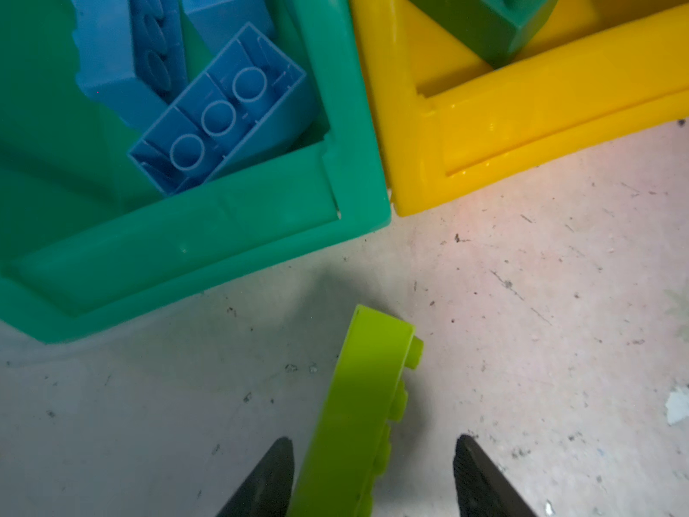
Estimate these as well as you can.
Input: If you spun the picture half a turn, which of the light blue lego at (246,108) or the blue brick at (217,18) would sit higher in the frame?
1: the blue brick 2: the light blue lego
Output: 2
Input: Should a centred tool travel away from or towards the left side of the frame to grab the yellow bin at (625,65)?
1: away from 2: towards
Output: 1
